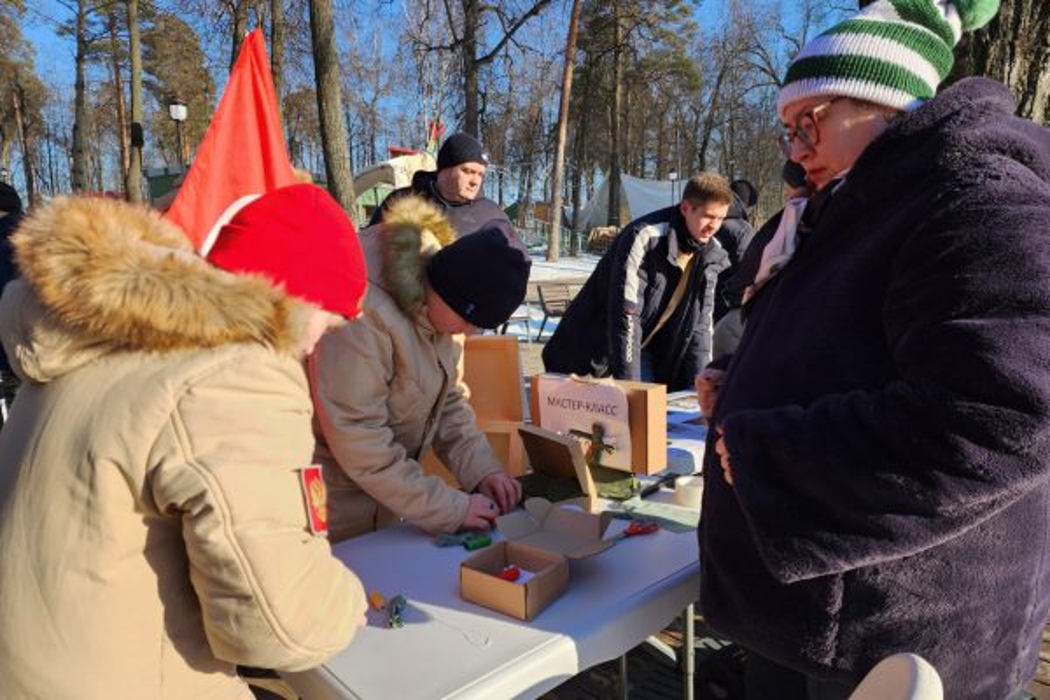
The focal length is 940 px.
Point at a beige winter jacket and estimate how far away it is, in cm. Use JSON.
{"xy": [396, 394], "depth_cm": 206.2}
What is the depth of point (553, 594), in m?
1.68
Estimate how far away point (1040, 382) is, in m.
1.29
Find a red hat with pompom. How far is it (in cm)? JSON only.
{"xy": [298, 247], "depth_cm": 150.6}
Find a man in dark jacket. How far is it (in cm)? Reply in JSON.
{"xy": [650, 296], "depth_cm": 322.2}
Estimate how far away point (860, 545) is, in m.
1.40
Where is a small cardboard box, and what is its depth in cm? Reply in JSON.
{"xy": [532, 555], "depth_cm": 176.4}
